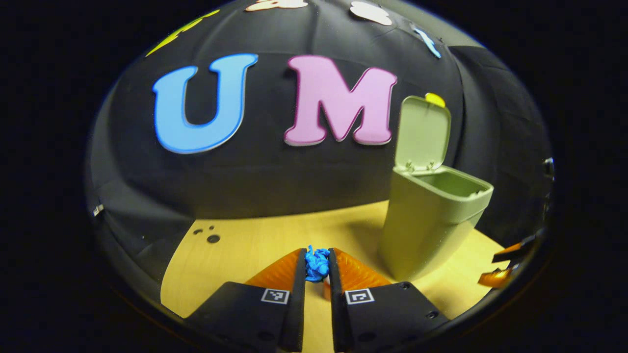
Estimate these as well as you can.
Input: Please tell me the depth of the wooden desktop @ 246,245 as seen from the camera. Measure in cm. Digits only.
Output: 43.0
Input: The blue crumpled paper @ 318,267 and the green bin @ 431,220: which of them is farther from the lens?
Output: green bin
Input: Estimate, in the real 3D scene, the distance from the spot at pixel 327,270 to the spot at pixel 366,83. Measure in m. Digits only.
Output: 0.505
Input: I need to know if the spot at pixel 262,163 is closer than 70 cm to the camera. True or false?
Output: true
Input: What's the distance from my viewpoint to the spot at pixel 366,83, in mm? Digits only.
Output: 365
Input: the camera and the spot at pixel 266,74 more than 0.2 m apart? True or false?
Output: true
